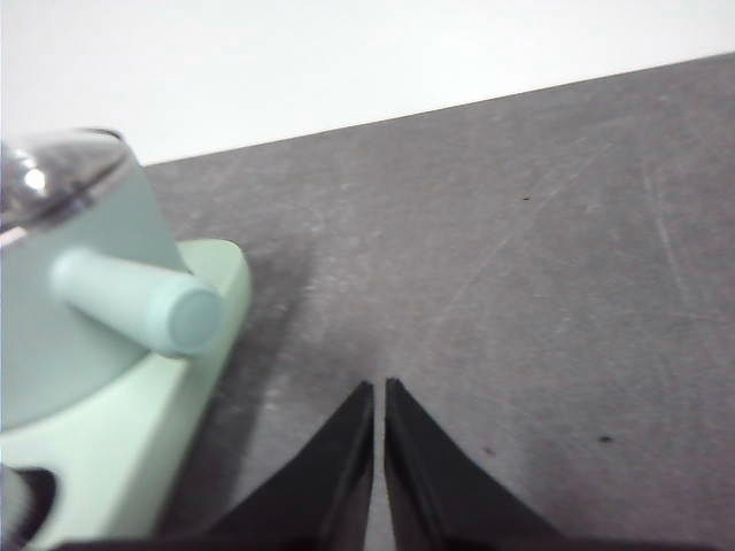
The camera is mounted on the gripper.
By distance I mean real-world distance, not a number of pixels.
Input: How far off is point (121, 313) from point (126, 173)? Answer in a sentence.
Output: The estimated distance from point (121, 313) to point (126, 173) is 97mm.
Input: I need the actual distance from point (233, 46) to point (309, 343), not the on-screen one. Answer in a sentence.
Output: Measured in 3D, the distance from point (233, 46) to point (309, 343) is 490mm.
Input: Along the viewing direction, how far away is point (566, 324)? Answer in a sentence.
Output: The picture puts point (566, 324) at a depth of 305mm.
